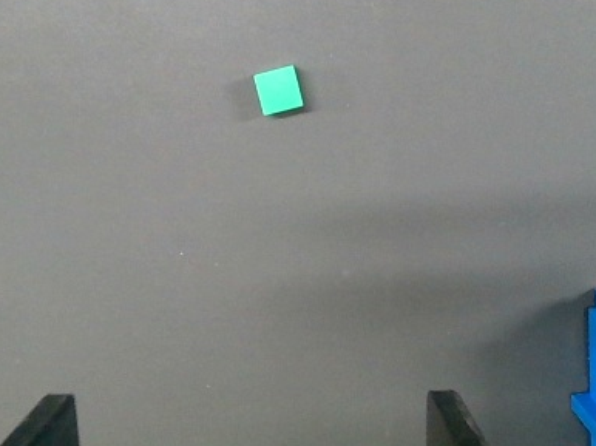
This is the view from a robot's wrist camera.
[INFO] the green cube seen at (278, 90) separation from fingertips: 39.1 cm.
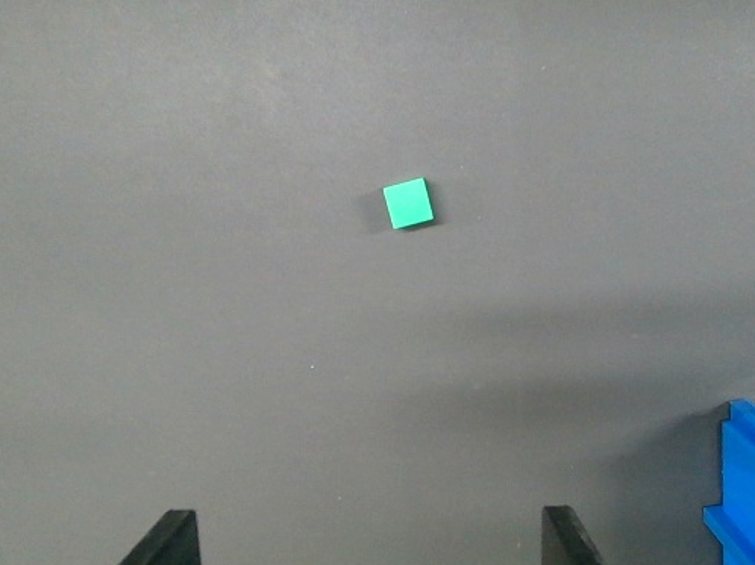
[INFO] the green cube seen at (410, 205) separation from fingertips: 38.0 cm.
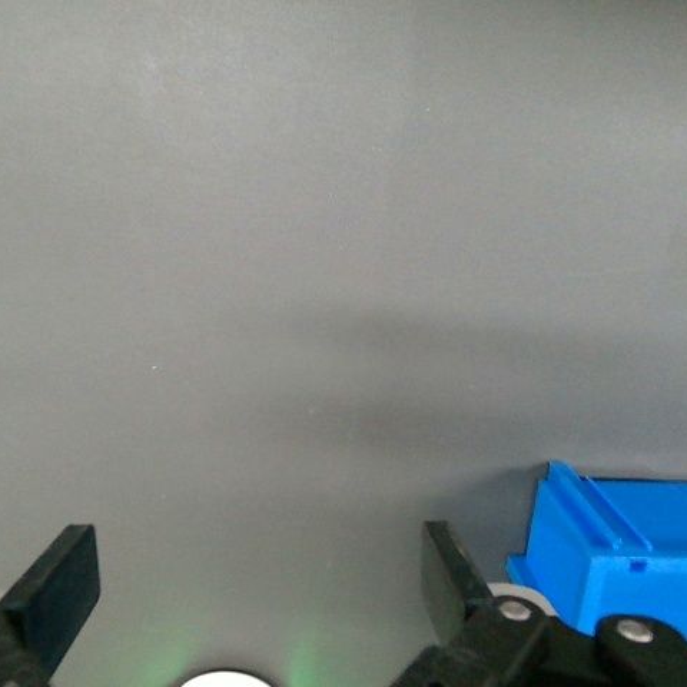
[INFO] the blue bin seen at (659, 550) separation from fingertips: 41.7 cm.
